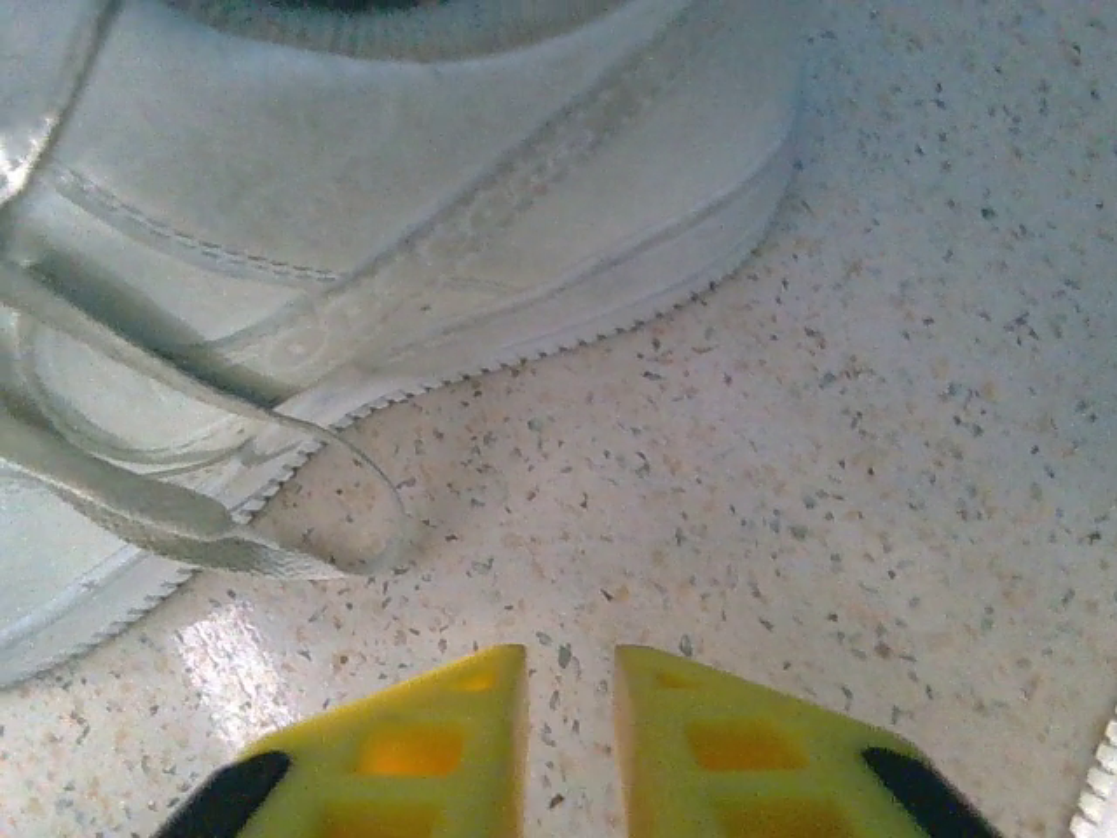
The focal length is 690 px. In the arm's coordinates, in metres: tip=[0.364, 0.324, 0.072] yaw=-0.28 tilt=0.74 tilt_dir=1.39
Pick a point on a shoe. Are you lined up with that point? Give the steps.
Shoe: pixel (288, 217)
Going straight down, the gripper lands at: (597, 657)
Gap right in the picture ≈ -0.037 m
Gap up in the picture ≈ 0.062 m
Picture right, in the arm's axes = (cos(yaw), sin(yaw)) = (cos(-0.28), sin(-0.28)) = (0.961, -0.276)
Picture up, in the arm's axes = (-sin(yaw), cos(yaw)) = (0.276, 0.961)
Move = gap right × picture right + gap up × picture up = -0.037 × (0.961, -0.276) + 0.062 × (0.276, 0.961) = (-0.018, 0.070) m
Target = tip + move = (0.364, 0.324) + (-0.018, 0.070) = (0.346, 0.394) m
Length of the move = √((-0.018)² + 0.070²) = 0.072 m
Lined up (within 0.02 m)? 0.072 ≥ 0.02, so no
